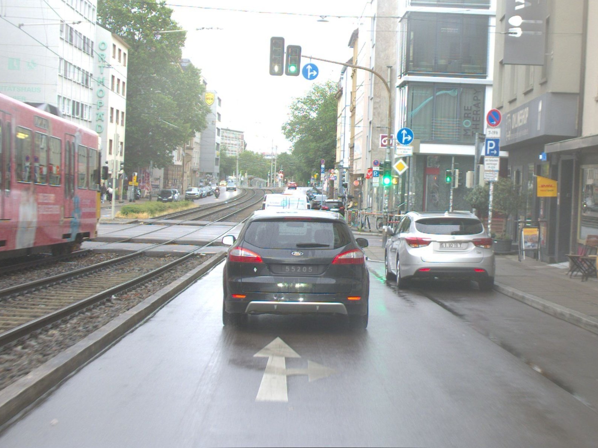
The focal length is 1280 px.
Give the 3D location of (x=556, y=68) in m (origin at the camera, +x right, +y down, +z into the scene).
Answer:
(6.46, -3.88, 32.09)

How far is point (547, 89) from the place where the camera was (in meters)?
33.4

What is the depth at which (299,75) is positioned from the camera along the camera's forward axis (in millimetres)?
43590

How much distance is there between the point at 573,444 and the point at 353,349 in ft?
18.4

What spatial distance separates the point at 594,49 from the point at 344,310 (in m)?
17.2

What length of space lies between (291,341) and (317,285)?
2.50 feet

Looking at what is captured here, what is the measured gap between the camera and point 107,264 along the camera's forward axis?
1279 inches

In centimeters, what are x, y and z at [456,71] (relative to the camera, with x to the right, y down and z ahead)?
(755, -724, 6109)

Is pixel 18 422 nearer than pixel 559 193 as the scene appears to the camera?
Yes

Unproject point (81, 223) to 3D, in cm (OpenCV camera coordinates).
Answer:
(-531, -2, 3135)

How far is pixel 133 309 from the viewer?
18.0 metres

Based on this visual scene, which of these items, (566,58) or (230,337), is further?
(566,58)

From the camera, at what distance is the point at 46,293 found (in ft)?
72.2

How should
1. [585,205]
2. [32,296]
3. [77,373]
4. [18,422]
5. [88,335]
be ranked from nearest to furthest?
[18,422]
[77,373]
[88,335]
[32,296]
[585,205]

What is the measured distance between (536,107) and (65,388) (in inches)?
1056

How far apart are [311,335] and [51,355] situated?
3.70 meters

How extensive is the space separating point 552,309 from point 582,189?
519 inches

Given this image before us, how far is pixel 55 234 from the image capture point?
28.4 m

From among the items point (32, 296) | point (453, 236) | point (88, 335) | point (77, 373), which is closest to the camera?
point (77, 373)

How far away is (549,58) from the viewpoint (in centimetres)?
3007

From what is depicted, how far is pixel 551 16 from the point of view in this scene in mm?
30036

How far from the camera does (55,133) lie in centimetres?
2805
